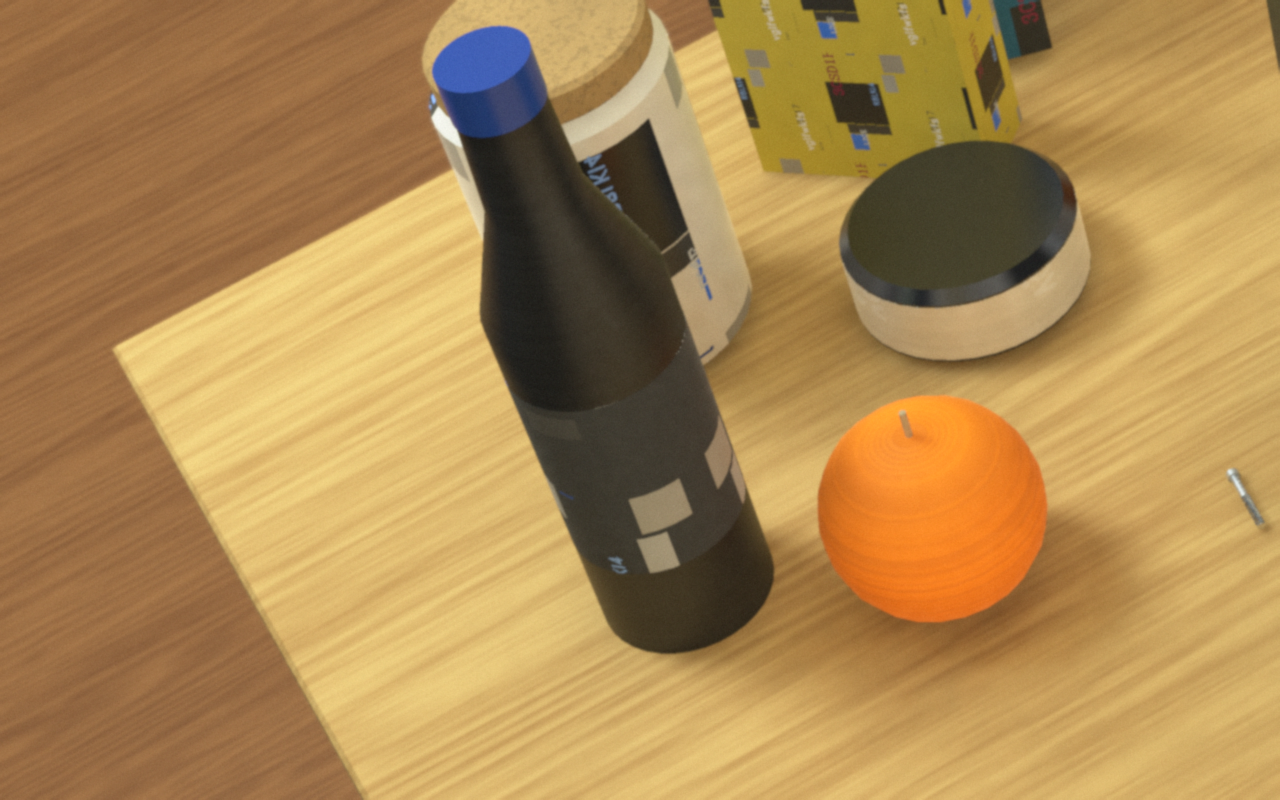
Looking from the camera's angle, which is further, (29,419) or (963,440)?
(29,419)

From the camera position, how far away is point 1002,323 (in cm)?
112.0

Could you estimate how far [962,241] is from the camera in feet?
3.70

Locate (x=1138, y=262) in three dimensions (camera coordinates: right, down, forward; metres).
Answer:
(0.176, -0.048, 1.148)

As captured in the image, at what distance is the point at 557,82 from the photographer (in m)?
1.08

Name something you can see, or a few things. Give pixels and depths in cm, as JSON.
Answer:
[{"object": "can", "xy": [965, 251], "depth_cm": 112.4}, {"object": "bottle", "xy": [602, 367], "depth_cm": 98.7}]

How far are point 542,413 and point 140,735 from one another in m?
1.07

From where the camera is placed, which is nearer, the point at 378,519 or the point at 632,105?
the point at 632,105

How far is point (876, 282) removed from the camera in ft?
3.70

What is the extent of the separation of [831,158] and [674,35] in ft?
3.87

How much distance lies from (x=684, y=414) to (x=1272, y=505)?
0.20m

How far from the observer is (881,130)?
1.20 metres

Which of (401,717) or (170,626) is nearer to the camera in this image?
(401,717)

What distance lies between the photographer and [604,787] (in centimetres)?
104.3

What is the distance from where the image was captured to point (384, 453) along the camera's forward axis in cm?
118.6

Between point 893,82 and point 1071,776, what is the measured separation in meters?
0.30

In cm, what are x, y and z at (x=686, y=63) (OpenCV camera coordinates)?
(1.9, -13.5, 130.3)

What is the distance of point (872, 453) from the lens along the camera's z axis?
102.2cm
